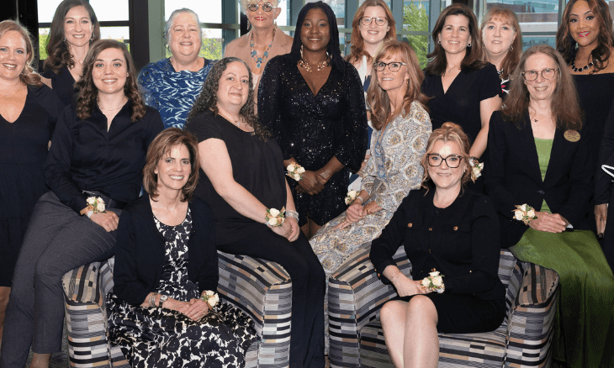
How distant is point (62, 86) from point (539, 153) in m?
2.44

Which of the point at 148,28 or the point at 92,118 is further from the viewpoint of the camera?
the point at 148,28

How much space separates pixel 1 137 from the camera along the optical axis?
336 cm

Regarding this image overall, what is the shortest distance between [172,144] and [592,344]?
204cm

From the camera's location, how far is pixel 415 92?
3.68 m

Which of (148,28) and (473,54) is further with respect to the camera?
(148,28)

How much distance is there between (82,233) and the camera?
3.19 metres

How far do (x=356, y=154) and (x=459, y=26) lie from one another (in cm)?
86

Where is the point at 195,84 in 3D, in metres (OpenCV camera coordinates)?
(-0.63, -0.56, 4.15)

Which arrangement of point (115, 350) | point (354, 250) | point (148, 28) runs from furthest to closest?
1. point (148, 28)
2. point (354, 250)
3. point (115, 350)

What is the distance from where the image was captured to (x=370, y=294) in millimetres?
3290

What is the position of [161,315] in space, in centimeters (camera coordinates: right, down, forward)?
(-59, 54, 297)

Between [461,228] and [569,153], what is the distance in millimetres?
769

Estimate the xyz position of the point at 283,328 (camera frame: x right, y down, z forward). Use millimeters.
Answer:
(-104, 623, 3164)

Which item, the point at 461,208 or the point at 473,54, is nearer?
the point at 461,208

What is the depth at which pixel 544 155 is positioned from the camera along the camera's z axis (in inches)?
138

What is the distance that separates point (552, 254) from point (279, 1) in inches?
85.9

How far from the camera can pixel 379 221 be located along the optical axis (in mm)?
3566

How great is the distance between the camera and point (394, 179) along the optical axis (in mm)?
3601

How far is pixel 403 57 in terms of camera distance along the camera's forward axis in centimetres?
362

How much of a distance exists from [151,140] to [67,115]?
1.31 ft

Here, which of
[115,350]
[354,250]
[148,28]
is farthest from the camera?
[148,28]

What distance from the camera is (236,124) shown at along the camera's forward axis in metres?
3.48
